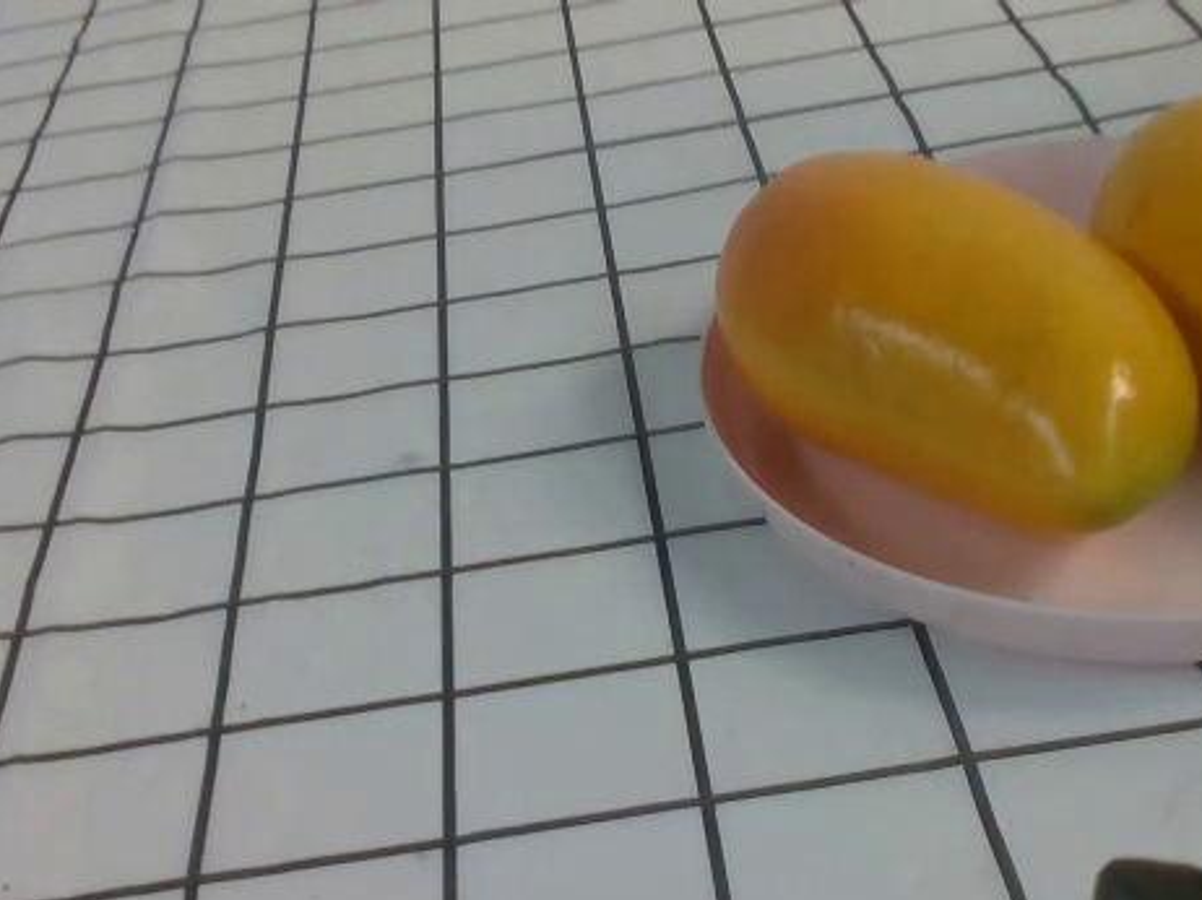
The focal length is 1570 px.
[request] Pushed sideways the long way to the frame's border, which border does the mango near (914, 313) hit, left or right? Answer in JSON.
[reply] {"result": "left"}
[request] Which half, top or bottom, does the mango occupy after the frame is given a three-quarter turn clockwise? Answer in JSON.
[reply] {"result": "top"}
